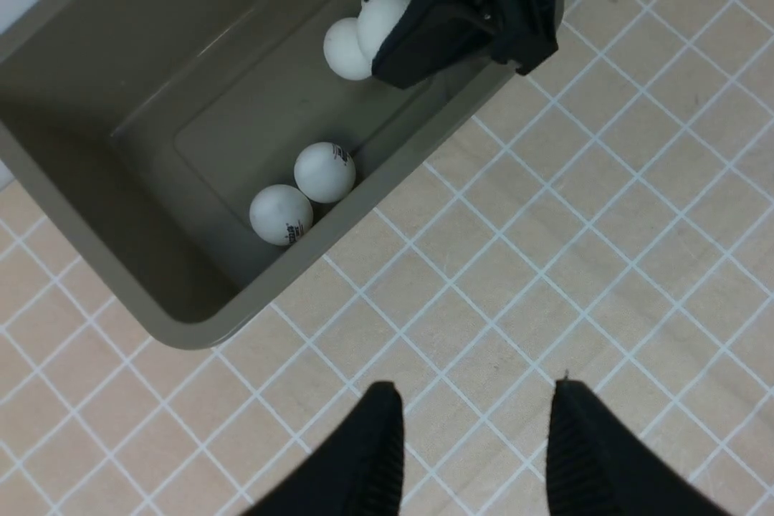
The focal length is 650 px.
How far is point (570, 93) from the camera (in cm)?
46.2
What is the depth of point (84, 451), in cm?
43.3
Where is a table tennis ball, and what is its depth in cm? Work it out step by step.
Position in the image: (282, 208)
Endpoints: (259, 236), (301, 193)
Span in the image = sqrt((301 - 259)**2 + (236 - 193)**2) = 60 px
True span ~ 4.0 cm
Depth = focal length * true span / span in the image = 650 * 4.0 / 60 = 43.3 cm
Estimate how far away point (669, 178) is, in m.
0.448
